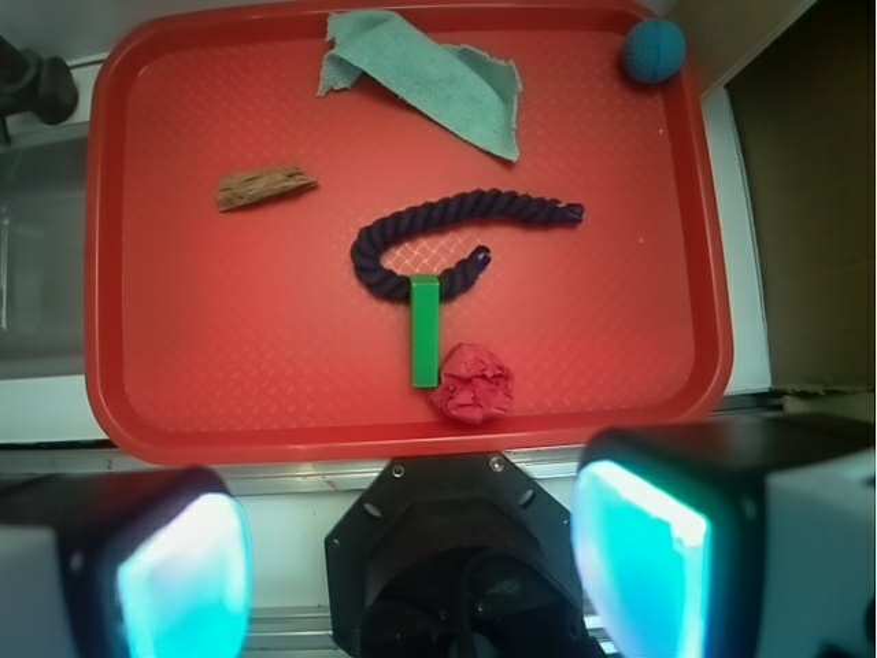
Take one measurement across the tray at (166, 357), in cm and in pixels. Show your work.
True size ≈ 40.5 cm
Edges: (86, 239), (716, 212)
Size in pixels = √((716 − 86)² + (239 − 212)²) = 631 px
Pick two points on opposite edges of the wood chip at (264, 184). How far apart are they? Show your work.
True size ≈ 5.9 cm
Edges: (217, 196), (306, 174)
Size in pixels = √((306 − 217)² + (196 − 174)²) = 92 px
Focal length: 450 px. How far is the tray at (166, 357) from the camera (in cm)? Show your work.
Distance from the camera = focal length × true size / size in pixels = 450 × 40.5 / 631 = 28.9 cm
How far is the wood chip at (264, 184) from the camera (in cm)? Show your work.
Distance from the camera = focal length × true size / size in pixels = 450 × 5.9 / 92 = 28.9 cm
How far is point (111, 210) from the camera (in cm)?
28.6
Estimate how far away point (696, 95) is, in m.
0.284
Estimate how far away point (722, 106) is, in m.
0.303
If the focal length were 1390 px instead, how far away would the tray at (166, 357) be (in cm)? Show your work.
Distance from the camera = focal length × true size / size in pixels = 1390 × 40.5 / 631 = 89.2 cm
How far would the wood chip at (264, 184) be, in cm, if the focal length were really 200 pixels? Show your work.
Distance from the camera = focal length × true size / size in pixels = 200 × 5.9 / 92 = 12.8 cm
